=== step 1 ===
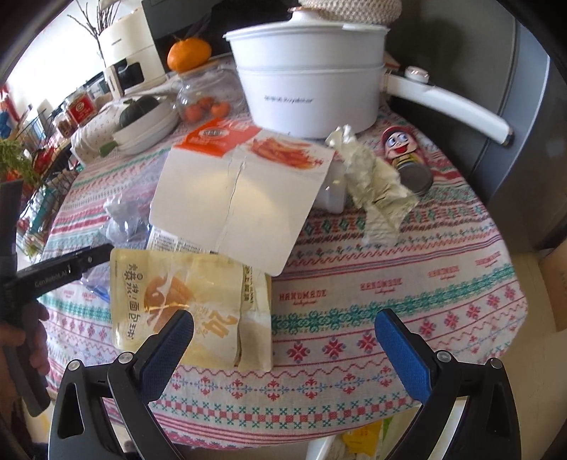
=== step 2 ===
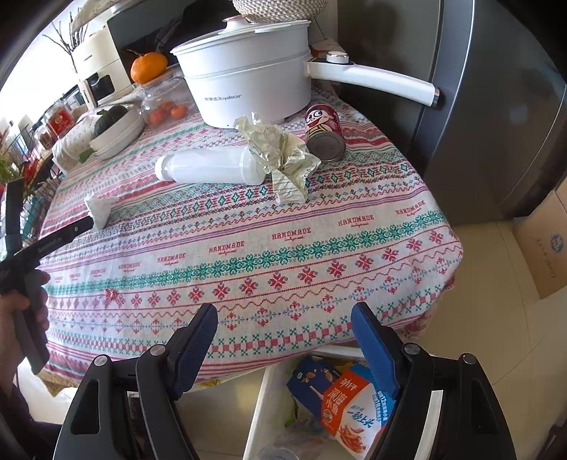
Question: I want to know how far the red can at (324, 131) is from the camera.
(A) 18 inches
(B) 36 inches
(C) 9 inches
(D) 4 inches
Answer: C

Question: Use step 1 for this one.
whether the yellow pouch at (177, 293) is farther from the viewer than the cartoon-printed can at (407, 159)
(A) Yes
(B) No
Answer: B

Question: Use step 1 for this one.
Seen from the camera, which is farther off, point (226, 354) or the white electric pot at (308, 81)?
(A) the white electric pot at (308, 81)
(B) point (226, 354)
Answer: A

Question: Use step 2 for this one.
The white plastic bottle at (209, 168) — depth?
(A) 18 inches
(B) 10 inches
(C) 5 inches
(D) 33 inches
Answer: B

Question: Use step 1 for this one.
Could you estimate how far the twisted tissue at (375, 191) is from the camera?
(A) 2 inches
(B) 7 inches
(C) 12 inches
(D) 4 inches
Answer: B

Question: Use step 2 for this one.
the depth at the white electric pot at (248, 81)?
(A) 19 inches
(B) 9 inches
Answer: B

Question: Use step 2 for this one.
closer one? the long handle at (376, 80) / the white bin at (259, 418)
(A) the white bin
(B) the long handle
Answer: A

